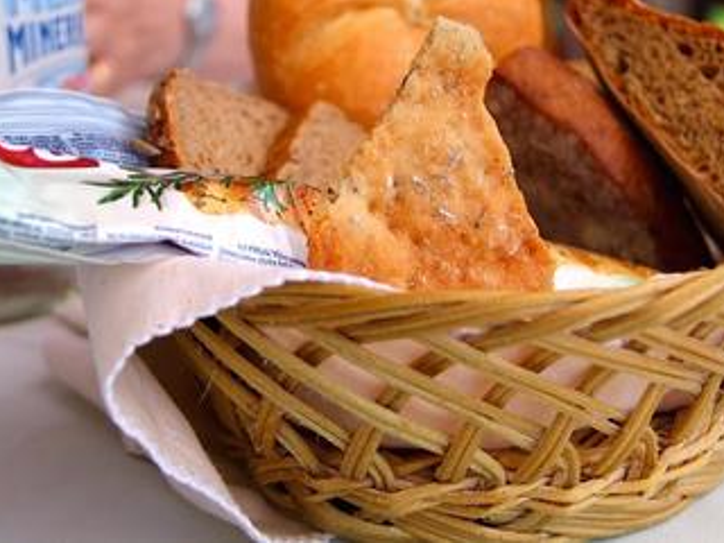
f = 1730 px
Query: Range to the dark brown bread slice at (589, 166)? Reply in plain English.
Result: The image puts the dark brown bread slice at (589, 166) at a depth of 21.6 in.
